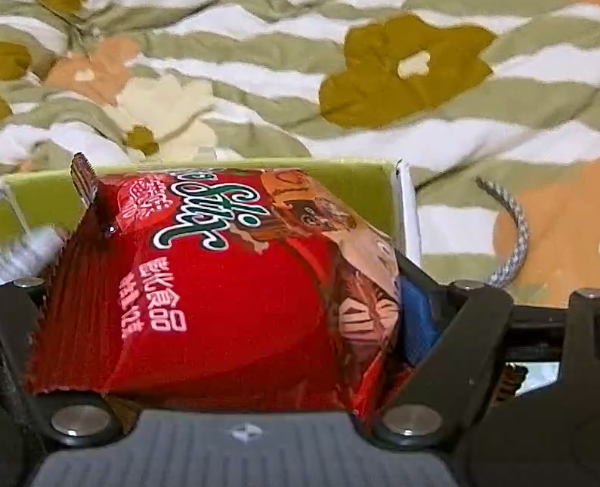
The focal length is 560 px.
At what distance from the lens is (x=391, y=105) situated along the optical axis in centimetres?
70.2

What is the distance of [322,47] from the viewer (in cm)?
79.3

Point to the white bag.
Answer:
(26, 255)

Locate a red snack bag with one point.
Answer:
(236, 294)

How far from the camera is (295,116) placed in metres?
0.731

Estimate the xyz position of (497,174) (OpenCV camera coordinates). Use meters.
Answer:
(0.224, -0.070, 0.607)

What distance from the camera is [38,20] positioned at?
0.942 m

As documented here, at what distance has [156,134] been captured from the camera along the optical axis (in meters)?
0.756

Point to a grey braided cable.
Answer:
(521, 248)

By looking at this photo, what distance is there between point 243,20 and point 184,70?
0.447ft

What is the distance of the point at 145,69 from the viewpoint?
0.849 meters

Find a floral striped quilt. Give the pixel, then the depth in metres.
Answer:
(463, 22), 0.748 metres

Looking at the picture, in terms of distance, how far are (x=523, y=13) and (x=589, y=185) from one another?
306 millimetres

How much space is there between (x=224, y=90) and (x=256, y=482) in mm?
748

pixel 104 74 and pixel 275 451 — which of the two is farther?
pixel 104 74

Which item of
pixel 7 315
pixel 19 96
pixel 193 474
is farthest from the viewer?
pixel 19 96

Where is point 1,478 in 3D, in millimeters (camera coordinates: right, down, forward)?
(-28, 25, 47)

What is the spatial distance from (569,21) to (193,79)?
55.5cm

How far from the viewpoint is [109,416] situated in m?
0.061

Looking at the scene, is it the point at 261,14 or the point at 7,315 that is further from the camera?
the point at 261,14

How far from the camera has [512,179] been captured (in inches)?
23.59
